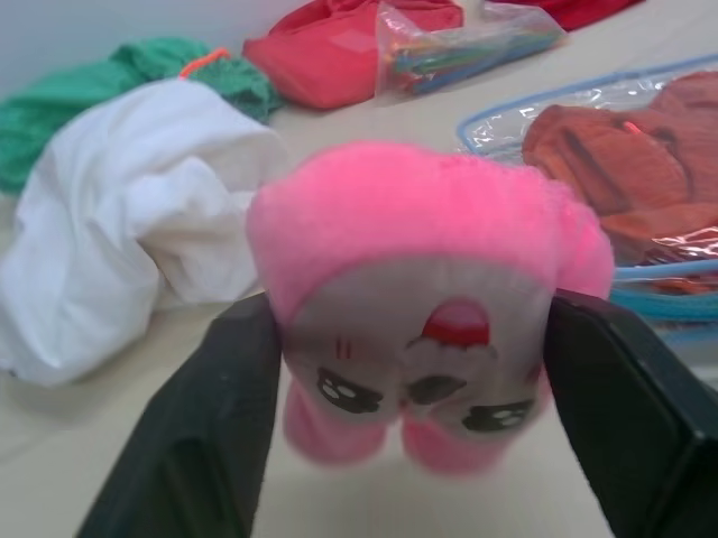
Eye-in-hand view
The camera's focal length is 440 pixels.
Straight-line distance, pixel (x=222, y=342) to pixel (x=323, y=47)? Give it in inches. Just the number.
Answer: 21.5
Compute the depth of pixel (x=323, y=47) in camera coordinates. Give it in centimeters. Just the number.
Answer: 53.6
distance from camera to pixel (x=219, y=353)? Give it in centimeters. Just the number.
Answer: 6.9
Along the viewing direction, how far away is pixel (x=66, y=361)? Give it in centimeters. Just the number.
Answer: 25.3
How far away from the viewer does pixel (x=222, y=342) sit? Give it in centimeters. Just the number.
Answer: 7.2
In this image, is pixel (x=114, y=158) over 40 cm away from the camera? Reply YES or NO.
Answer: NO
